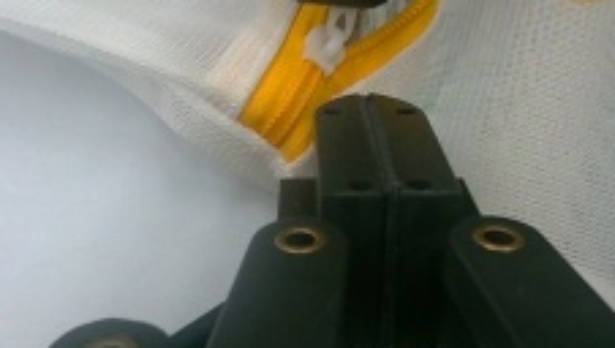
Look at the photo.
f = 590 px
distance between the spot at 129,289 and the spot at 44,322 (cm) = 1.6
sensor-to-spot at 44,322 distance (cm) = 10.8
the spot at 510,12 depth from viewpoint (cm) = 11.7
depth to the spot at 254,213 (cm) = 10.2
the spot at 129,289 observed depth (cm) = 10.8
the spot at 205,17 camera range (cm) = 12.0
